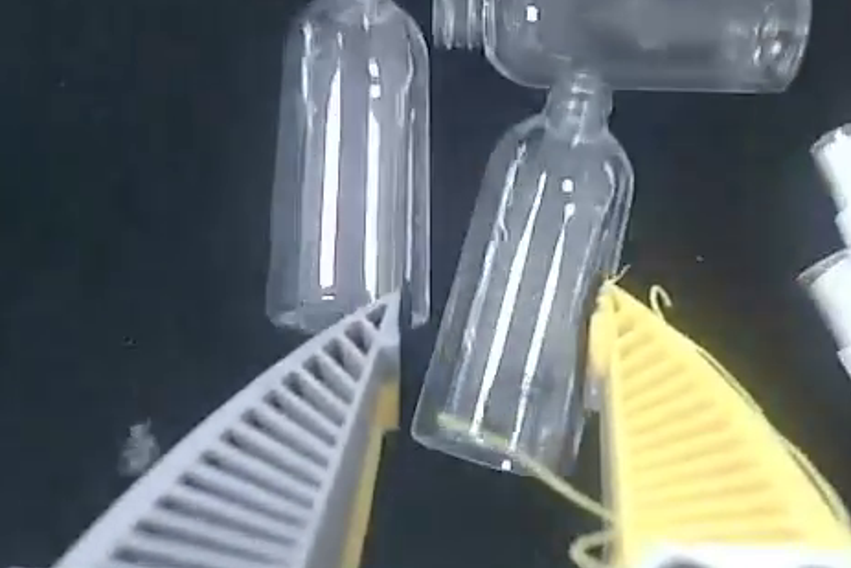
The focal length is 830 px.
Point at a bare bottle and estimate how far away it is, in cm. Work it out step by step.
Position in the image: (350, 206)
Edge pixels: (278, 142), (427, 142)
Apparent span = 427 - 278 = 149 px
Physical span ≈ 4.2 cm
Depth = focal length · physical span / apparent span = 830 · 4.2 / 149 = 23.4 cm
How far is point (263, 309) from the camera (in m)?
0.239
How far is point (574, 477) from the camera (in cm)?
23.0
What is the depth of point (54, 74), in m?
0.265
